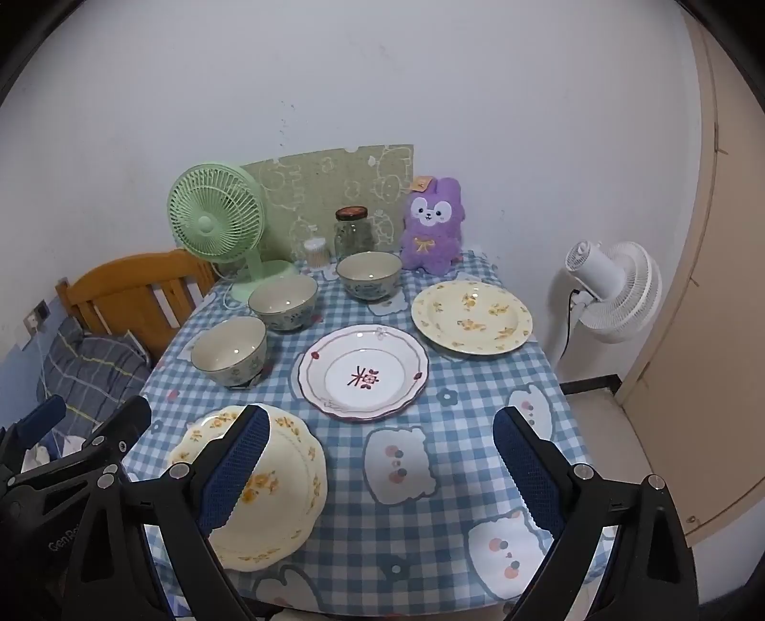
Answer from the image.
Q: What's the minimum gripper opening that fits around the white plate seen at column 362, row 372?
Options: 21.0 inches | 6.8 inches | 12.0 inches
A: 6.8 inches
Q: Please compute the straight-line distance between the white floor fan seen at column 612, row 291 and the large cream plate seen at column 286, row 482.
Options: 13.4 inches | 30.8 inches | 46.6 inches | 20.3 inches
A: 30.8 inches
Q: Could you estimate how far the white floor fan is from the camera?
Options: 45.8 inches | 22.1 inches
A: 22.1 inches
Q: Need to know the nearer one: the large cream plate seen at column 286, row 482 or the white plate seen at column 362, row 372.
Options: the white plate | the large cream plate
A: the large cream plate
